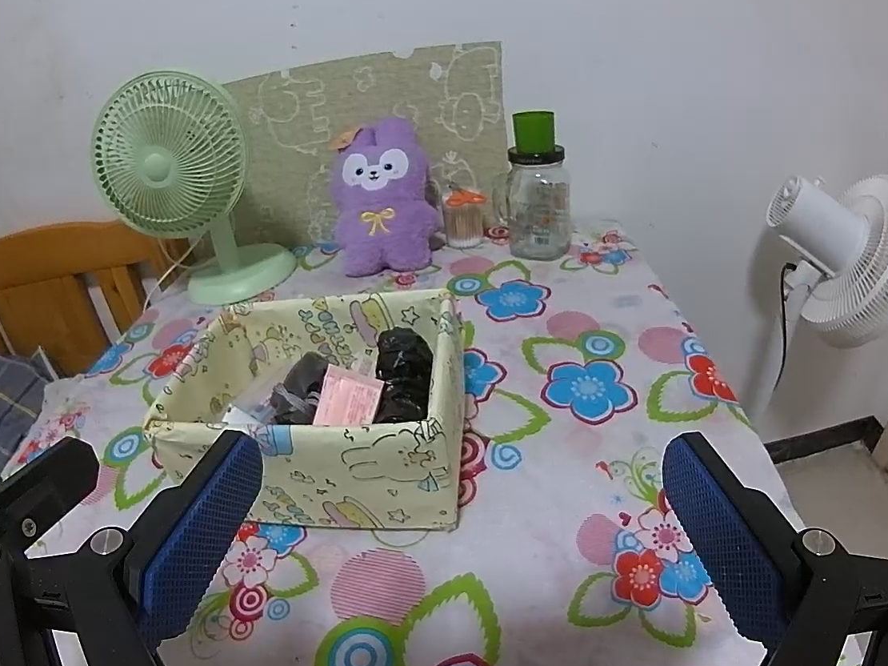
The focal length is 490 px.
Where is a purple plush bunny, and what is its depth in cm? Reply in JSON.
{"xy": [386, 222], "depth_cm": 62.4}
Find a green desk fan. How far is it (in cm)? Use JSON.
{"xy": [169, 143], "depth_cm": 47.7}
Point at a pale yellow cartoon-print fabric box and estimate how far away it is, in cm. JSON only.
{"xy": [378, 475], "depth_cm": 26.3}
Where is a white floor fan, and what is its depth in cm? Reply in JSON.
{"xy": [862, 244], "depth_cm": 54.8}
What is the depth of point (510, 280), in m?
0.59
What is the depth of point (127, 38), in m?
0.60
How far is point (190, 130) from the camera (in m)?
0.48
